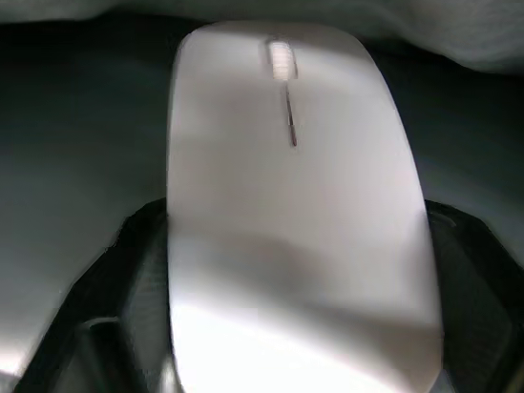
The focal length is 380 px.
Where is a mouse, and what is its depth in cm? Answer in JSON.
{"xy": [303, 282], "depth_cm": 7.4}
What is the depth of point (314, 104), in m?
0.096
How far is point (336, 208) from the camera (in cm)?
8.2
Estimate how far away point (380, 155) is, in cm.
8.9
